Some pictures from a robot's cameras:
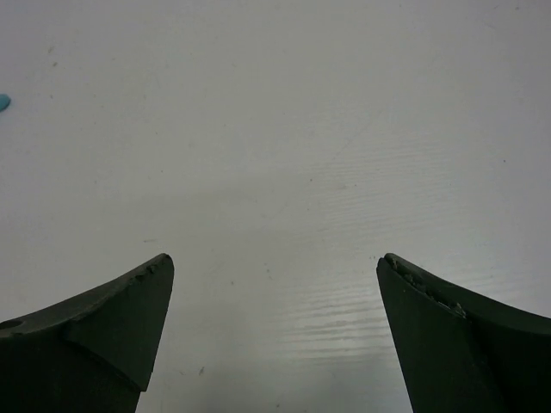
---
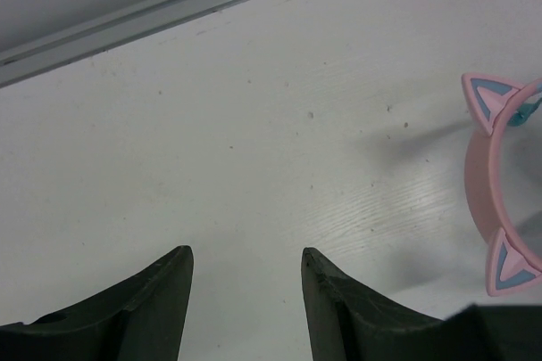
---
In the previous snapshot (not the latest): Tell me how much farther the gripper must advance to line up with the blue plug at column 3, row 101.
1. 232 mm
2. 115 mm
1
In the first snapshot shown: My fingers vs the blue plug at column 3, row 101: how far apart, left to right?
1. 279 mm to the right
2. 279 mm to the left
2
